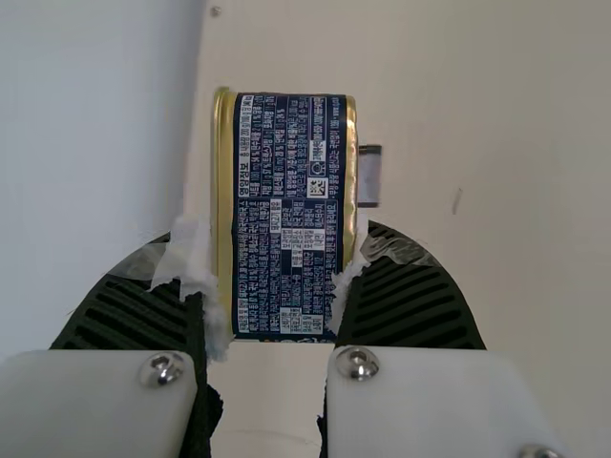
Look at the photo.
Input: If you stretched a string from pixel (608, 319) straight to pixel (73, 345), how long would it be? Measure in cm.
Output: 35.6 centimetres
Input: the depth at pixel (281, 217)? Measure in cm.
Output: 11.5 centimetres
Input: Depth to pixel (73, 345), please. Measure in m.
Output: 0.079 metres
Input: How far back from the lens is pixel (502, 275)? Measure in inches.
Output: 12.5 inches
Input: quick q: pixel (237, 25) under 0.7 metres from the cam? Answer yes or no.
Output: yes
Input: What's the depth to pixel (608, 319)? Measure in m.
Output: 0.286 metres
